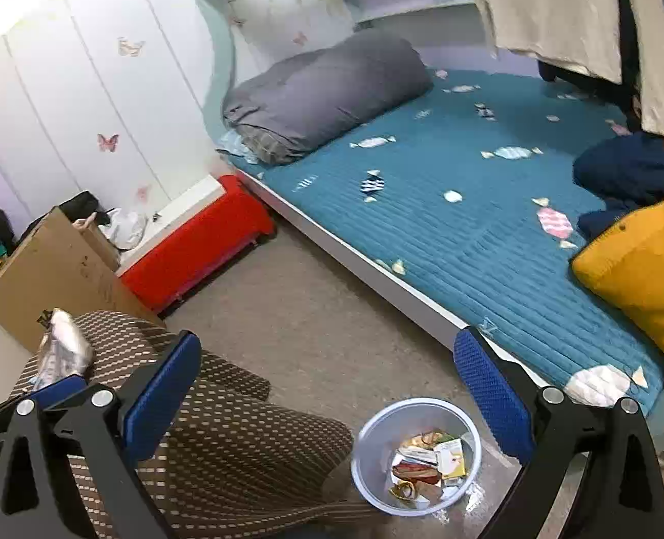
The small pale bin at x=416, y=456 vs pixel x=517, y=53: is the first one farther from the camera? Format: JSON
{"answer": true}
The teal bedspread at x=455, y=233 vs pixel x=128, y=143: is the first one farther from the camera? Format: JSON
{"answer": false}
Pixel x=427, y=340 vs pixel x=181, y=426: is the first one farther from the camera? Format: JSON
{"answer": true}
